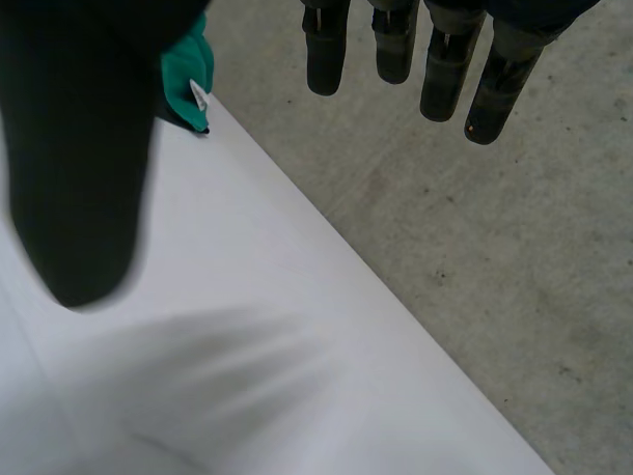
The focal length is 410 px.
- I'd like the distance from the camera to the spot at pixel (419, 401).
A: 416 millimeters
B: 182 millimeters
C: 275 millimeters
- A: 416 millimeters
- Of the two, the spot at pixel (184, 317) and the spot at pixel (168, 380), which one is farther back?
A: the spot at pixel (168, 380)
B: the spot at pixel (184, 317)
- B: the spot at pixel (184, 317)
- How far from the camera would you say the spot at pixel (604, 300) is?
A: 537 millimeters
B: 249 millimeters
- A: 537 millimeters
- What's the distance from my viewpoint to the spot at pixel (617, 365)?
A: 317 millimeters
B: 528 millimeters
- B: 528 millimeters
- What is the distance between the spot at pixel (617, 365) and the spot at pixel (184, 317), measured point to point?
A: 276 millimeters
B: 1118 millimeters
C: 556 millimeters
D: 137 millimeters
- C: 556 millimeters
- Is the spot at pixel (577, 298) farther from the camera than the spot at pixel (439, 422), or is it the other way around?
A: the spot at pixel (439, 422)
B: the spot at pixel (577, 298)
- B: the spot at pixel (577, 298)
